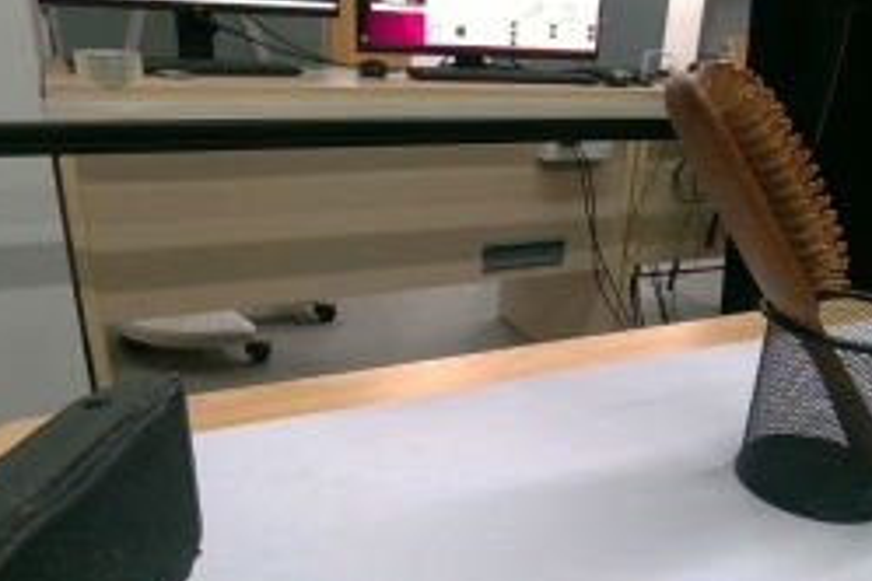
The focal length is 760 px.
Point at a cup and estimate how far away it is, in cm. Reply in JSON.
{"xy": [845, 369], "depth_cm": 35.4}
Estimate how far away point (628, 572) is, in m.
0.343
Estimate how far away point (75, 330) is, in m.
1.347
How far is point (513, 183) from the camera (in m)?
1.640
